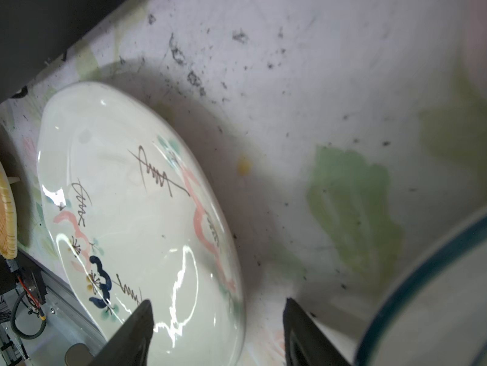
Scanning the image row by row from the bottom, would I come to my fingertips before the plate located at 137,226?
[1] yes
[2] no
1
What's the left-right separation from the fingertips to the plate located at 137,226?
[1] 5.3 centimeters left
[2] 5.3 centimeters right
1
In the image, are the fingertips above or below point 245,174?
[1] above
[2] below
2
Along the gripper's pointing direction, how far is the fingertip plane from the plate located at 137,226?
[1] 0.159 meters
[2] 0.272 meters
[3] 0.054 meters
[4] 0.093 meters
3
